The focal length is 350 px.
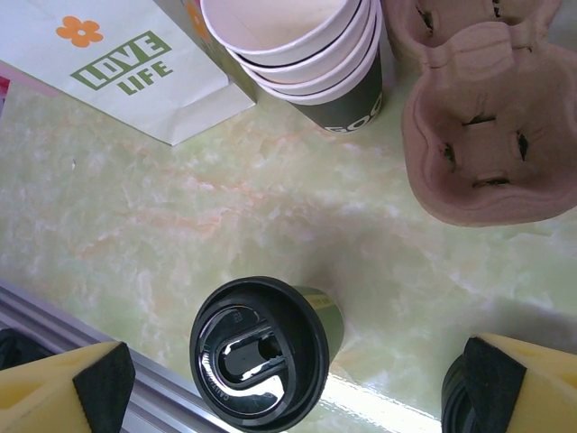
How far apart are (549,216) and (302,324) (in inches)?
6.02

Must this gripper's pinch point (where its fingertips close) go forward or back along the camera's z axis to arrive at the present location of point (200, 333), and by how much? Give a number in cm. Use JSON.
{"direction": "forward", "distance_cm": 11.3}

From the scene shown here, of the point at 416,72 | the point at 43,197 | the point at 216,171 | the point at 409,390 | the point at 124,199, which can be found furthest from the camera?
the point at 43,197

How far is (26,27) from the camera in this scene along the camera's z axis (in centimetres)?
20.6

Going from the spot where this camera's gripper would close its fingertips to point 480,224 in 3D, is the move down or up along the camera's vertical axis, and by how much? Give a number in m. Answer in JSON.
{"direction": "up", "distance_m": 0.032}

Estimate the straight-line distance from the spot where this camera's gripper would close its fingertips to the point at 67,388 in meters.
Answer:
0.052

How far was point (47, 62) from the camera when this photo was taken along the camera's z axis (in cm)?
23.5

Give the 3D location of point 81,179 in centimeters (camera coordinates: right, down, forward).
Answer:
(-26.3, -4.7, 43.8)

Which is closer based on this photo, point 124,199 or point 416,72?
point 416,72

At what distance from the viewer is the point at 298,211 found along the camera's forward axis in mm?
324

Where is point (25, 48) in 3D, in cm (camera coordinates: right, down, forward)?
(-16.8, -10.7, 22.0)

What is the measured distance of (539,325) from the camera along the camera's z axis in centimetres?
24.6

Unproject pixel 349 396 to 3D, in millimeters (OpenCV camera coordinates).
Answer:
(48, 149, 289)

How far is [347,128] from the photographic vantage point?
0.952 ft

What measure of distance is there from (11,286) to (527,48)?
612mm

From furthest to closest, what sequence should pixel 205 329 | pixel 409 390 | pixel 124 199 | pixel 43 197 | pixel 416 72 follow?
pixel 43 197 → pixel 124 199 → pixel 409 390 → pixel 416 72 → pixel 205 329

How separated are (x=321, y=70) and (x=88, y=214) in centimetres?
36.3

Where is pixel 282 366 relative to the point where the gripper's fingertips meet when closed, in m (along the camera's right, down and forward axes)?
(-0.006, 0.042, 0.090)

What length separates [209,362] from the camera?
0.662 feet

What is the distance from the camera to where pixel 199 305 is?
13.89 inches

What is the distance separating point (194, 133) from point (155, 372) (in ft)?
0.833

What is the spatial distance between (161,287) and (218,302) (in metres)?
0.195

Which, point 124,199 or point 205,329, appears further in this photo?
point 124,199

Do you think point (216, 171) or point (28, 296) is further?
point (28, 296)

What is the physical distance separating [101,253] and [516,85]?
0.432m

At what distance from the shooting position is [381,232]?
294 millimetres

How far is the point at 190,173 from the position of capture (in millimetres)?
375
